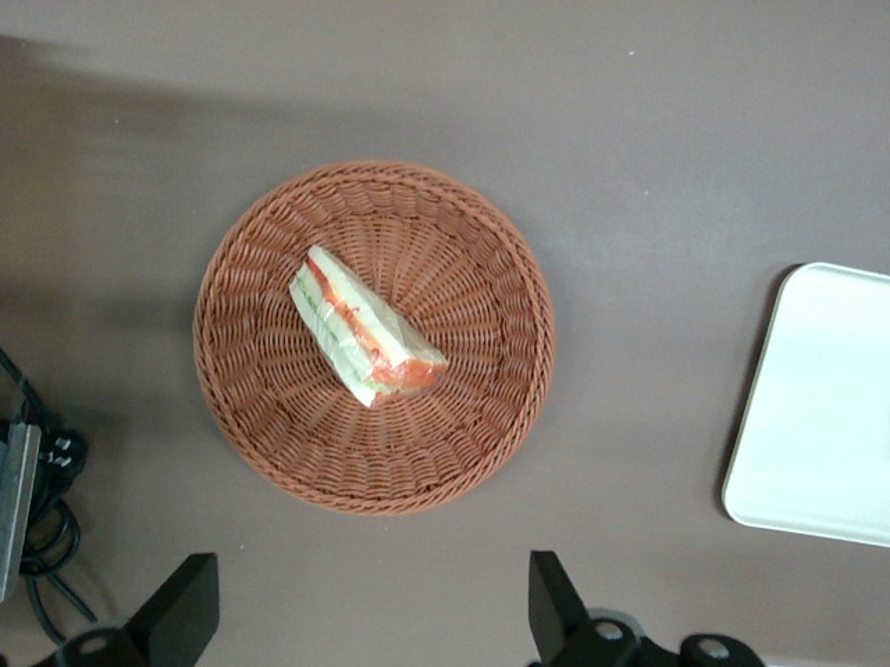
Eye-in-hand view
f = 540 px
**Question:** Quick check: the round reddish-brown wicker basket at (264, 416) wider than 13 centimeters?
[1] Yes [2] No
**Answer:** 1

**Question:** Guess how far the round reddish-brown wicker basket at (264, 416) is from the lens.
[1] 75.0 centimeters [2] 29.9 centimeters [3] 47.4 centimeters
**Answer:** 3

